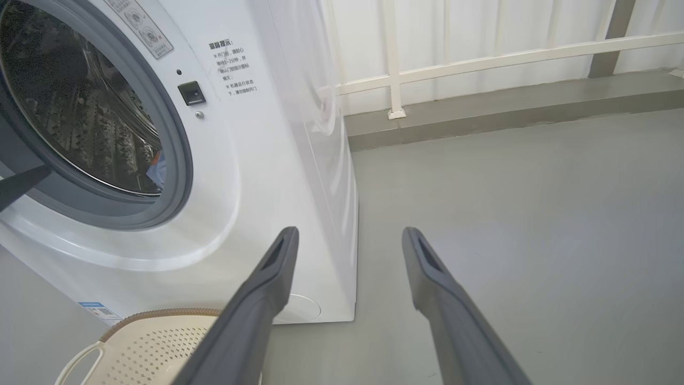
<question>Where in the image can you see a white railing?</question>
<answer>(481,64)</answer>
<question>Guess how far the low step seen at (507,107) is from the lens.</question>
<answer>About 38.0 inches.</answer>
